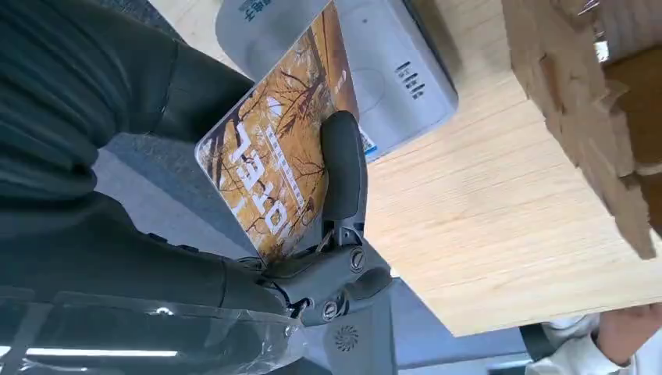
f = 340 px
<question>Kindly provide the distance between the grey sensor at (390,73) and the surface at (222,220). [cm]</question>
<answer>154.4 cm</answer>
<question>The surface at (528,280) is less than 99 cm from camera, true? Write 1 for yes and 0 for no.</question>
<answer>1</answer>
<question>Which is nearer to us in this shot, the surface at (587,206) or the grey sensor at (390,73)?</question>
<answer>the grey sensor at (390,73)</answer>
